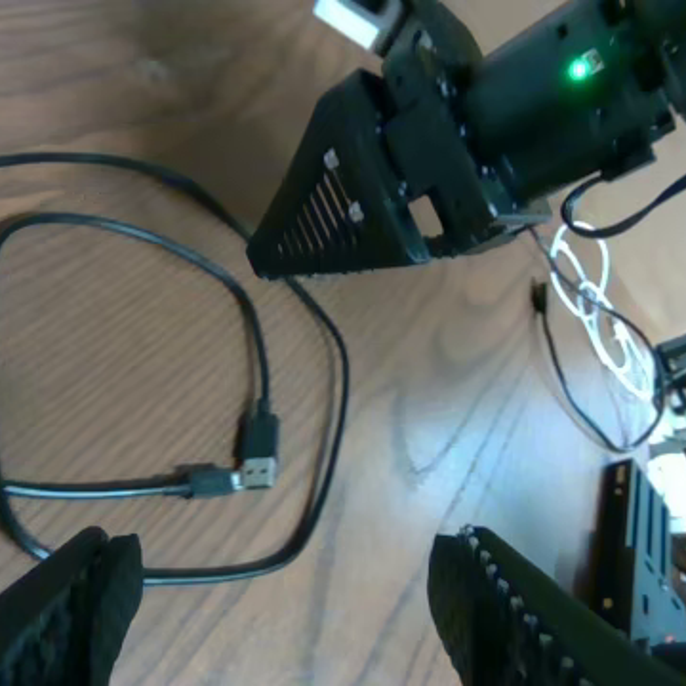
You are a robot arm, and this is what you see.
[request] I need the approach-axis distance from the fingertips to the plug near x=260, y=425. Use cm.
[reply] 15.7 centimeters
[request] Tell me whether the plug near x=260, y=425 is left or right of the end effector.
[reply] left
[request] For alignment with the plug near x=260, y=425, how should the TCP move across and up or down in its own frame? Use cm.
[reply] 1.2 centimeters to the left and 7.9 centimeters down
